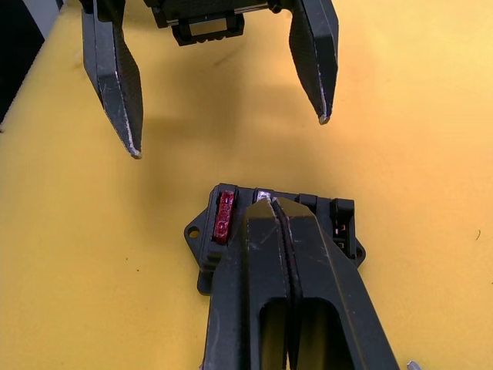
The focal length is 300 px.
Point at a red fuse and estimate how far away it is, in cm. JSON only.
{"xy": [221, 227], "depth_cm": 13.0}
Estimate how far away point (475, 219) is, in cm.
15.2
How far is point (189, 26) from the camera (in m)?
0.147
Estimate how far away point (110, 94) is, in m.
0.116
